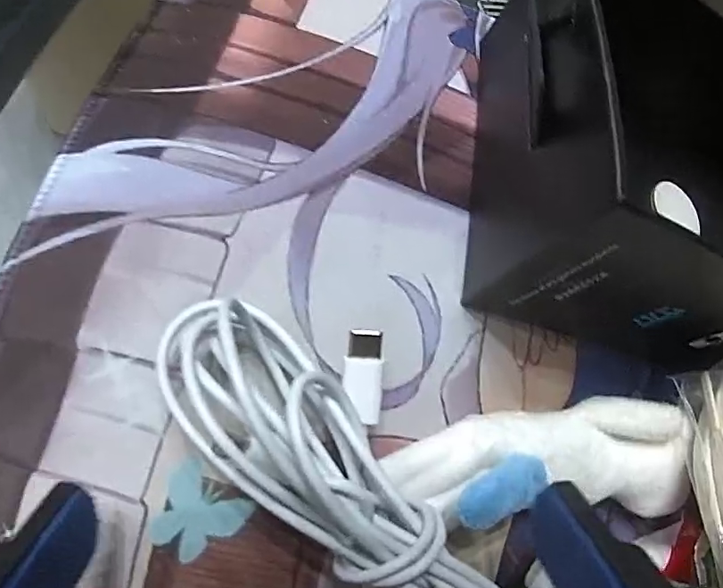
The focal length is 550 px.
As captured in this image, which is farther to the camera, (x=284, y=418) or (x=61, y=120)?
(x=61, y=120)

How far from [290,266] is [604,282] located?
0.086 meters

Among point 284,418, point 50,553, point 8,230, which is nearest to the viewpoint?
point 50,553

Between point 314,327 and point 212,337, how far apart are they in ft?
0.110

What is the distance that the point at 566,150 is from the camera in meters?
0.125

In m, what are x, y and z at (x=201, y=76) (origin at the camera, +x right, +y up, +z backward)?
(-0.052, 0.073, -0.167)

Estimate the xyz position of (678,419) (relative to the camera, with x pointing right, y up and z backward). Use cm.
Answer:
(9.6, -3.6, -14.2)

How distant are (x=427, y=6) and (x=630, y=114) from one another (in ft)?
0.327

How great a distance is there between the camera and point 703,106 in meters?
0.193

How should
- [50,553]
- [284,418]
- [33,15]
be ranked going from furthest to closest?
[33,15] → [284,418] → [50,553]

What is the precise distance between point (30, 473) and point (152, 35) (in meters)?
0.147

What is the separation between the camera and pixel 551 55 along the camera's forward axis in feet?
0.466

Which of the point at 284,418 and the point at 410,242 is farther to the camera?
the point at 410,242

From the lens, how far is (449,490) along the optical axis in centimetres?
12.9

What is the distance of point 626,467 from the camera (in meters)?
0.142

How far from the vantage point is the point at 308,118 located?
0.566ft

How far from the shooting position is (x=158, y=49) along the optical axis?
0.165 metres

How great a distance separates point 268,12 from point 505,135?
97mm

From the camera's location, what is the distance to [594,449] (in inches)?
5.55

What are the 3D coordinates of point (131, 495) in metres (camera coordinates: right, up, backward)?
(-0.058, -0.051, -0.123)

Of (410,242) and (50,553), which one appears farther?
(410,242)

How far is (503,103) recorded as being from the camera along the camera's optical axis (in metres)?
0.169

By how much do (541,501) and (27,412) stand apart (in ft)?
0.419
